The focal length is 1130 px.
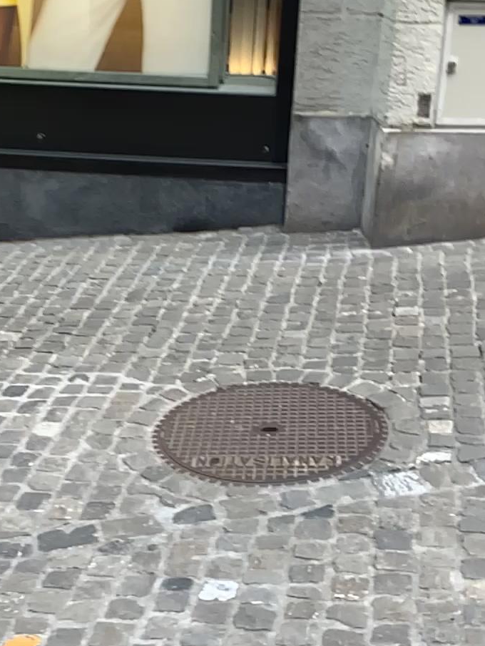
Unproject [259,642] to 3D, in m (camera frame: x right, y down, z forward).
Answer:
(0.04, 0.70, 2.47)

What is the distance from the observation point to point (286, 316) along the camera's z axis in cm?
440

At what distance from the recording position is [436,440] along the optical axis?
3.38 m

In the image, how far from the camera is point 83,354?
13.7 ft

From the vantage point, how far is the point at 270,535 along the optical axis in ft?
9.57

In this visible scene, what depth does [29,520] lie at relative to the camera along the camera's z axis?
10.0ft

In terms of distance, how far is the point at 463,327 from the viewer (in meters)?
4.15

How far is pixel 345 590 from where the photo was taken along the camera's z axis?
2.66 metres

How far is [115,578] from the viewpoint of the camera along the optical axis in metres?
2.75

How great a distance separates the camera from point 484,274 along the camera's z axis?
15.1ft
